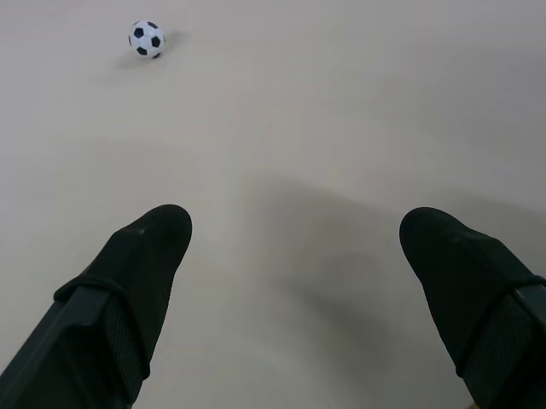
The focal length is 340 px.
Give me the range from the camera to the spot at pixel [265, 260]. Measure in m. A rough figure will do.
approx. 0.12 m
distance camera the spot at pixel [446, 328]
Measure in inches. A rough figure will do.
approx. 3 in
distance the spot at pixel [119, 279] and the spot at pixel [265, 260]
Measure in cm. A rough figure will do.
approx. 6 cm
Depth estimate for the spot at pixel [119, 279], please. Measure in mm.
approx. 63 mm
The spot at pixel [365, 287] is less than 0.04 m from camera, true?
no
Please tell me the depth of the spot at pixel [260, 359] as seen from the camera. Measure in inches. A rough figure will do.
approx. 4 in
